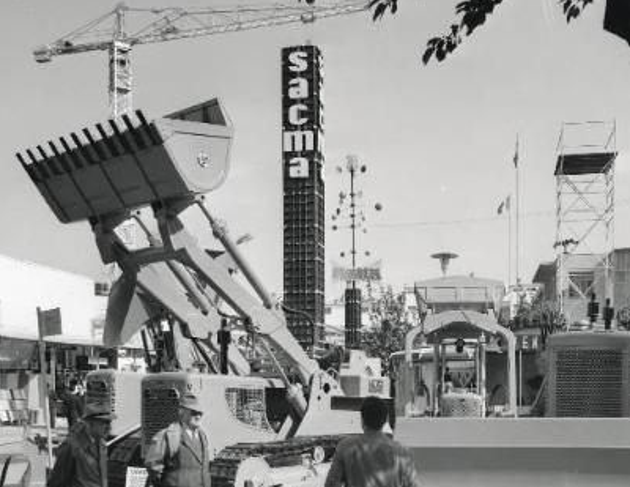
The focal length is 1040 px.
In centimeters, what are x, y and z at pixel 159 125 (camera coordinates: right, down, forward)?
(-162, -123, 1091)

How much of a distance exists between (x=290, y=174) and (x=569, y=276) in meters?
31.1

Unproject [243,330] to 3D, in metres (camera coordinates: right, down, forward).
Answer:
(-0.87, 1.05, 12.67)

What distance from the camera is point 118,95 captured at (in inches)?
3034

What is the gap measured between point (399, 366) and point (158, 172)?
10349mm

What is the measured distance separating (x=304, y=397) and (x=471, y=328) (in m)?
3.15

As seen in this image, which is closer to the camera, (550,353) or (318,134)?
(550,353)

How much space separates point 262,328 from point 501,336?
12.1ft

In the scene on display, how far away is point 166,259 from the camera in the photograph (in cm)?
1184

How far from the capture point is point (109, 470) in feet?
39.5

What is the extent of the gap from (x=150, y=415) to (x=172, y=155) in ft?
9.94

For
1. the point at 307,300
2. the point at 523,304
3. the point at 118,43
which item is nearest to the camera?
the point at 307,300

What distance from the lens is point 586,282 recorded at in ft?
217

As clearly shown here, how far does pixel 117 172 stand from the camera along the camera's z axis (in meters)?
11.6

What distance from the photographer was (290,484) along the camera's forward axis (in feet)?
37.5

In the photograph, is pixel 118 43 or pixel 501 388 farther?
pixel 118 43

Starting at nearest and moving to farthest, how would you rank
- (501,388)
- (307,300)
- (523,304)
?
(501,388), (307,300), (523,304)

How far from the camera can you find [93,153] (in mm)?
11661

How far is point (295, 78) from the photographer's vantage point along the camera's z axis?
37.8 meters

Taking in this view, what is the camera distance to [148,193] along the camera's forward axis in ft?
37.7

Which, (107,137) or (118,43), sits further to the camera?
(118,43)

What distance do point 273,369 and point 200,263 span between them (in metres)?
2.98

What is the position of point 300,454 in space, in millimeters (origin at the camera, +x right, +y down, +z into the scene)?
(-171, 2399, 11833)
